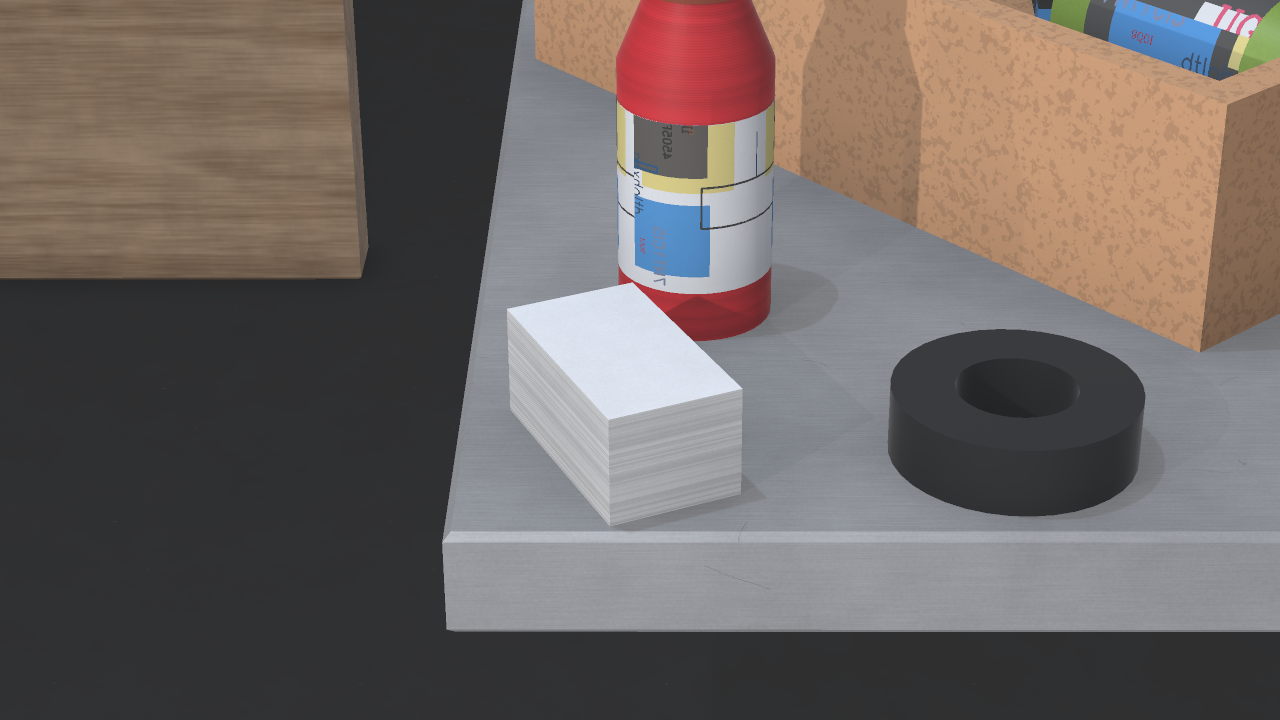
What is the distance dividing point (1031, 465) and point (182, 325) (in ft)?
6.566

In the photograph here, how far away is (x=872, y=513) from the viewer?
635mm

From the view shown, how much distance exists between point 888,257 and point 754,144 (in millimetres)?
86

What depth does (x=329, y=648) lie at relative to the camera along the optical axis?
2.043 m

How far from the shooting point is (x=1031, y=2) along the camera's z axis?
3.117 feet

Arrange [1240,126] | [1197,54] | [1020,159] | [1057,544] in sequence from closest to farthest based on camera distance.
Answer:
[1057,544]
[1240,126]
[1020,159]
[1197,54]

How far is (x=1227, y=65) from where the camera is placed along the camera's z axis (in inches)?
32.09

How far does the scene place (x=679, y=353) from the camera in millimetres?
646

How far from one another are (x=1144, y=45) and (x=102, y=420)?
5.532ft

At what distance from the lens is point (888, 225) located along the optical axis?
78.4 cm

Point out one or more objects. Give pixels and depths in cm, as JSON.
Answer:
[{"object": "block", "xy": [625, 403], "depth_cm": 62.3}]

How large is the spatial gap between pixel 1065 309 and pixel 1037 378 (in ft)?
0.233

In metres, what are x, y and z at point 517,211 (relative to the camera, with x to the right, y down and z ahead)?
(-0.039, -0.047, 0.795)

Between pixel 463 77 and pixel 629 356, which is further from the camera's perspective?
pixel 463 77

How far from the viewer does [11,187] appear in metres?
2.587

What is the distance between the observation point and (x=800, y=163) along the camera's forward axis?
2.677 ft

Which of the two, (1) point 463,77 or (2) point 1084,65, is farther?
(1) point 463,77

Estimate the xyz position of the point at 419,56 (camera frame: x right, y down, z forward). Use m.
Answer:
(-0.279, -0.384, 3.196)
